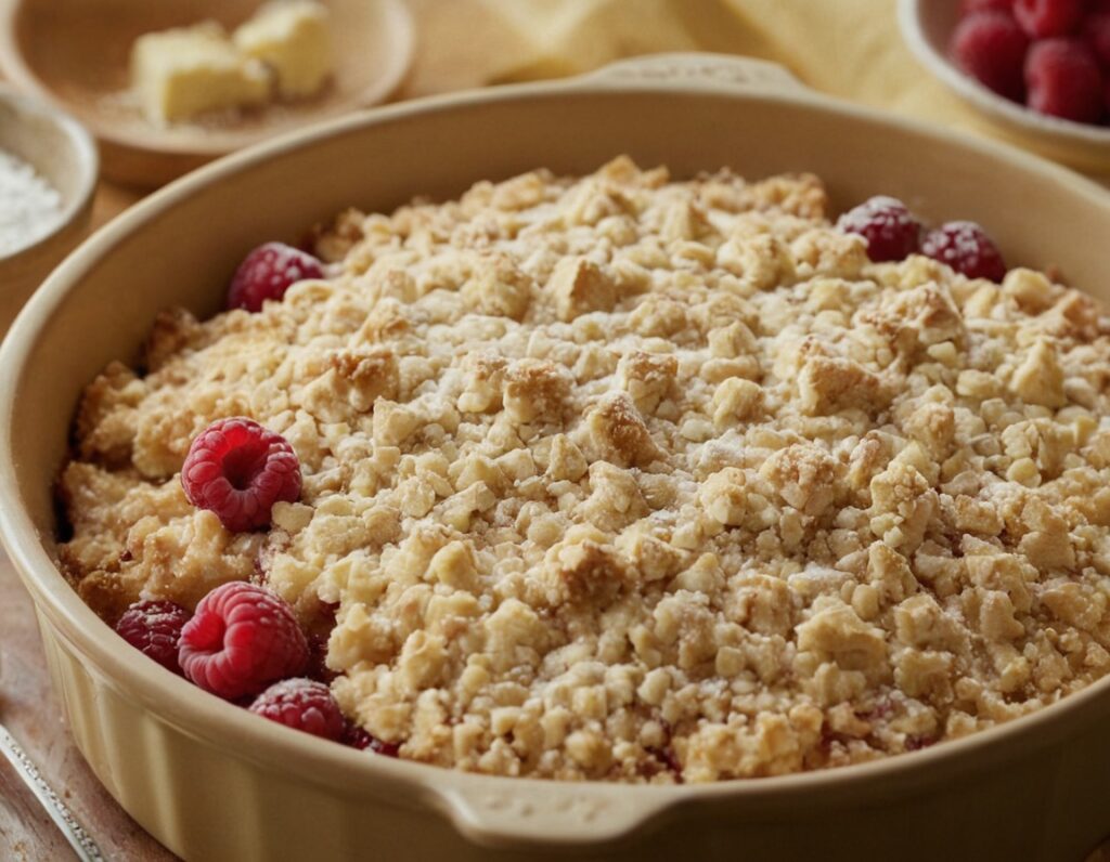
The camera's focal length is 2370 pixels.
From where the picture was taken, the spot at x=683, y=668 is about 40.0 cm away.
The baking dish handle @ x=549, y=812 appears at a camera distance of 35.9 cm.
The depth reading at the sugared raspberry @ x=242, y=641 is 39.7 cm.
